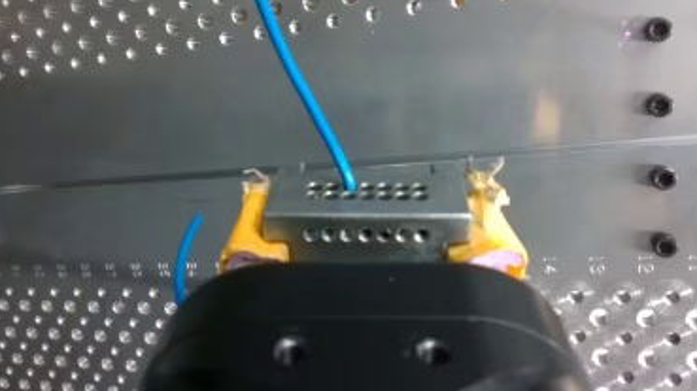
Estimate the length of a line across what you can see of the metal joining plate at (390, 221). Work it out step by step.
Real size ≈ 4.4 cm
Opposite edges: (264, 223), (468, 211)
Size in the image = √((468 − 264)² + (223 − 211)²) = 204 px
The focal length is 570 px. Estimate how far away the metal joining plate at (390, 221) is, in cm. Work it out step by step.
Depth = focal length × real size / size in the image = 570 × 4.4 / 204 = 12.3 cm
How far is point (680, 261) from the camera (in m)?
0.254
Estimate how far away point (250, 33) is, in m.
0.294
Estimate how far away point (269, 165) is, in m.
0.307
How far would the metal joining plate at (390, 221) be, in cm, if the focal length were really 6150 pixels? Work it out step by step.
Depth = focal length × real size / size in the image = 6150 × 4.4 / 204 = 132.6 cm
